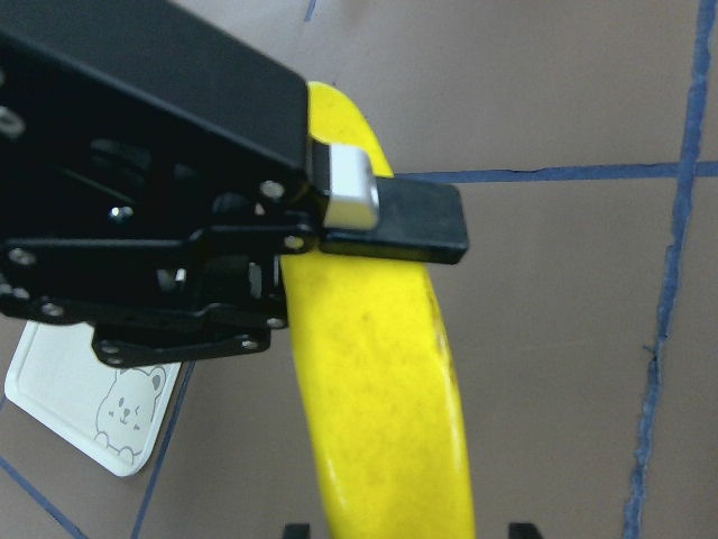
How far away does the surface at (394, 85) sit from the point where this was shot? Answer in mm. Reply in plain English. From the viewpoint of this photo, the surface at (394, 85) is 475 mm away.
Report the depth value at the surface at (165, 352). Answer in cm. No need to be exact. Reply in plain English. The camera sees the surface at (165, 352) at a depth of 16 cm.
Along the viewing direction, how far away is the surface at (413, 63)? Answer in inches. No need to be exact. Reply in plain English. The surface at (413, 63) appears at a camera distance of 18 in.
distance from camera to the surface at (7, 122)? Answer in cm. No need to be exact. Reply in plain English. The range from the camera to the surface at (7, 122) is 10 cm.
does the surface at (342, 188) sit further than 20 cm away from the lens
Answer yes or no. no
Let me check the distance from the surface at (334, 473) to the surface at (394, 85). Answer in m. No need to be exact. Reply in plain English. Between the surface at (334, 473) and the surface at (394, 85), the distance is 0.42 m.
